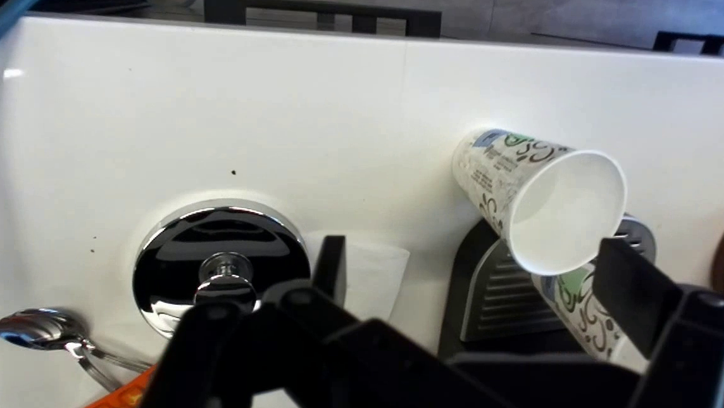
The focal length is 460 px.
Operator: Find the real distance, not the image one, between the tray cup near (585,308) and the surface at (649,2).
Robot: The segment joining the tray cup near (585,308) and the surface at (649,2) has a length of 56.5 inches.
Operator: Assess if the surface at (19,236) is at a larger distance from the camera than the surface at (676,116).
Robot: nope
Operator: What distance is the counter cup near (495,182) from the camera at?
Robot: The z-distance from the camera to the counter cup near (495,182) is 11.7 inches.
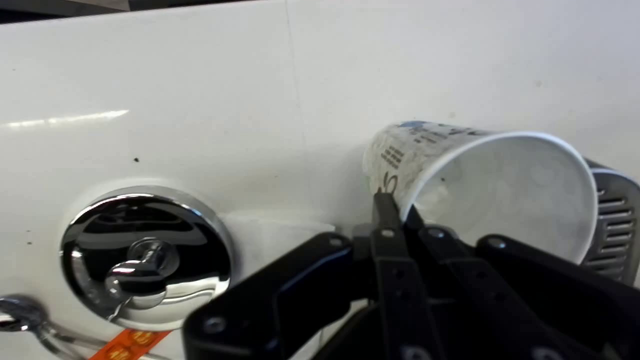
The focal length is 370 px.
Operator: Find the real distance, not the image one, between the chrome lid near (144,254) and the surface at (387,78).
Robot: The segment joining the chrome lid near (144,254) and the surface at (387,78) has a length of 9.0 inches.
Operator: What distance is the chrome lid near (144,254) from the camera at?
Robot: The z-distance from the camera to the chrome lid near (144,254) is 11.2 inches.
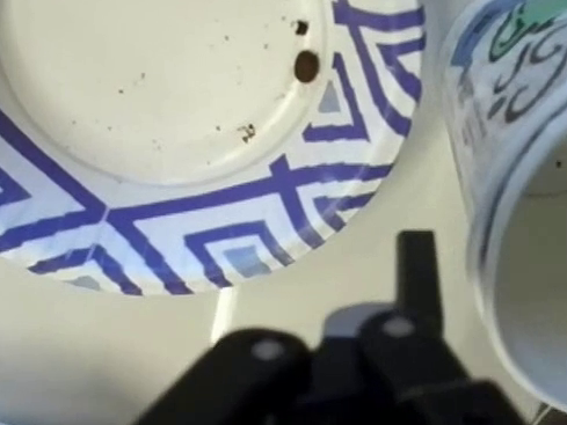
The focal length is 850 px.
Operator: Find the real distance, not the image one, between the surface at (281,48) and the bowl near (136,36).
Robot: The segment joining the surface at (281,48) and the bowl near (136,36) has a length of 1.7 inches.
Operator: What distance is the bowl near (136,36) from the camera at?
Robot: The z-distance from the camera to the bowl near (136,36) is 10.5 inches.
